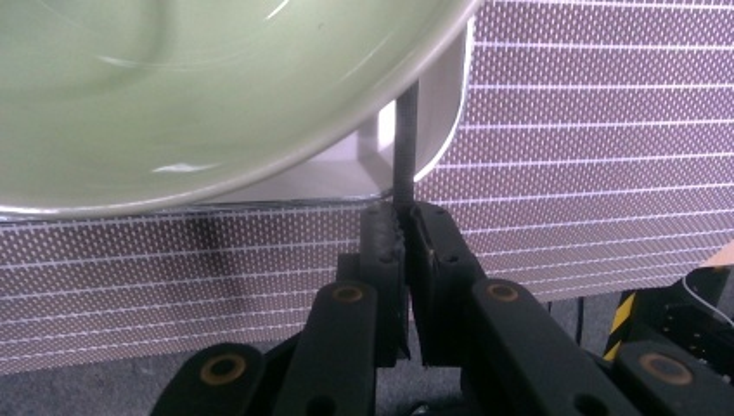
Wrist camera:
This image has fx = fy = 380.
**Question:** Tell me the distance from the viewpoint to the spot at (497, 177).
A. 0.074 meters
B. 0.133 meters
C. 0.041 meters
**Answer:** B

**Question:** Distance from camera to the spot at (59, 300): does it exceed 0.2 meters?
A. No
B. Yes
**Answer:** A

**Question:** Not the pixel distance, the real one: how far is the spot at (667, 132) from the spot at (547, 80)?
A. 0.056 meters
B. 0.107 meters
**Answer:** A

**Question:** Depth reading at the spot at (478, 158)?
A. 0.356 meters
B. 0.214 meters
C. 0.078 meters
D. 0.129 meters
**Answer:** D

